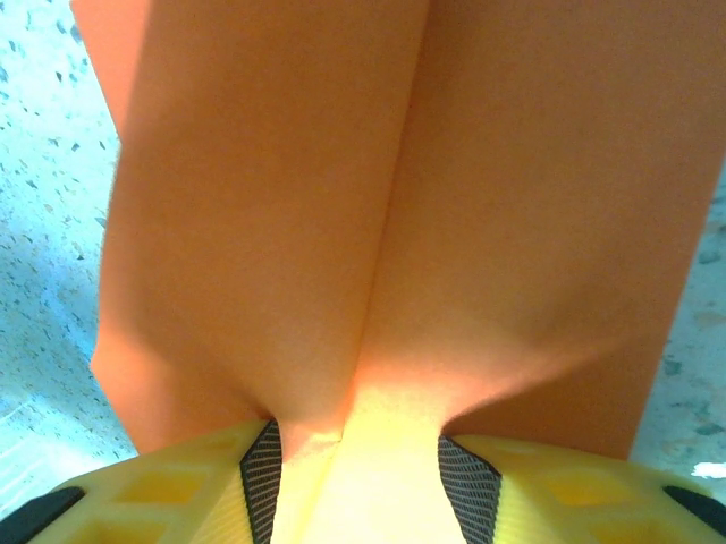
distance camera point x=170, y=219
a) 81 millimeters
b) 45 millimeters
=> a)
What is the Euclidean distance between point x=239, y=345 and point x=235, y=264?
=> 19 millimeters
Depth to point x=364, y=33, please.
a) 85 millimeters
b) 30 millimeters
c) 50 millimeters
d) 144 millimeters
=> c)
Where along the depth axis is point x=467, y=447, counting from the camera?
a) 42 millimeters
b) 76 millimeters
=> b)
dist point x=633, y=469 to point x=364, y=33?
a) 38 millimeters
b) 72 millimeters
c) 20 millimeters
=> b)
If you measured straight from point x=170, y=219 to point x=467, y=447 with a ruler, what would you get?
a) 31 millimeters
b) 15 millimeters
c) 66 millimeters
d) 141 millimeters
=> c)
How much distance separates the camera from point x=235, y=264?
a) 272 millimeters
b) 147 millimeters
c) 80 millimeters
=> c)
